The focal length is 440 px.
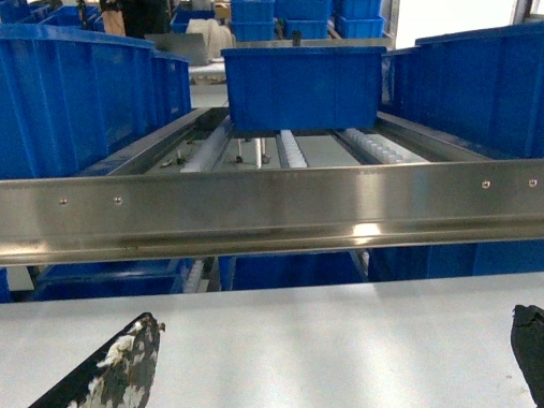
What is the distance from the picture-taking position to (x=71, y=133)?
20.00 inches

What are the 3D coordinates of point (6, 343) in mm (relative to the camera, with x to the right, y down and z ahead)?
(-301, 159, 504)

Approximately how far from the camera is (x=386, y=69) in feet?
3.485

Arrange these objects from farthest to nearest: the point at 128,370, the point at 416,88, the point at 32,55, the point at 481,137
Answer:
the point at 416,88 > the point at 481,137 > the point at 32,55 > the point at 128,370

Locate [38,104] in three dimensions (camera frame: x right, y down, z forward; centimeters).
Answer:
(-23.8, -10.1, 46.3)

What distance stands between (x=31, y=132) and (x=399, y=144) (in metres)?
0.616

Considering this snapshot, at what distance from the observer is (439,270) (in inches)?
33.51

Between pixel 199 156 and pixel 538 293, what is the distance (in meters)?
0.531

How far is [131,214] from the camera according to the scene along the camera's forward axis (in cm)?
48.0

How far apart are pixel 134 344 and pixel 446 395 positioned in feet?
1.326

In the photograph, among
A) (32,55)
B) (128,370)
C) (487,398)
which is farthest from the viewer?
(32,55)

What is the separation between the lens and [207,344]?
48.3 centimetres

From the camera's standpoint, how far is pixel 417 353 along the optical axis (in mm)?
452

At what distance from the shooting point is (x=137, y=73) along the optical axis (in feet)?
2.530

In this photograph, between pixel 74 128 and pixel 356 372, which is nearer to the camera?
pixel 356 372

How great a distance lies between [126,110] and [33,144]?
0.248 meters

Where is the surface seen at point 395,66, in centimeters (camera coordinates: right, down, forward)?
(28.7, -32.0, 100.3)

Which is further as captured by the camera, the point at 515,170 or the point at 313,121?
the point at 313,121

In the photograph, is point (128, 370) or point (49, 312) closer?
point (128, 370)

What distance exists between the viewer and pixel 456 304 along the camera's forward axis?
523mm

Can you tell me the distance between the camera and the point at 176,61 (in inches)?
43.67

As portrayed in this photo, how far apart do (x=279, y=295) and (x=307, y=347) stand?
0.098 metres

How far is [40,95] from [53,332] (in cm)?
26.8
